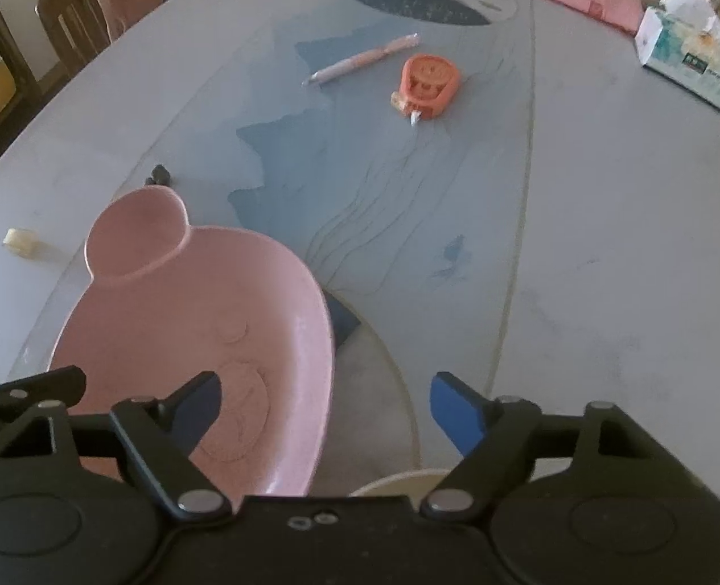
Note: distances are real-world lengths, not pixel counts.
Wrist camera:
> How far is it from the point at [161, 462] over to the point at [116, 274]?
20.3 centimeters.
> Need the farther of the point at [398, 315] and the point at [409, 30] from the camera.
The point at [409, 30].
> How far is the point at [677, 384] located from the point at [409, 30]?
42.0 centimeters.
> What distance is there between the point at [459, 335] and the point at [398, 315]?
3.9 centimeters.
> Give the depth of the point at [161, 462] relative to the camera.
6.3 centimeters.
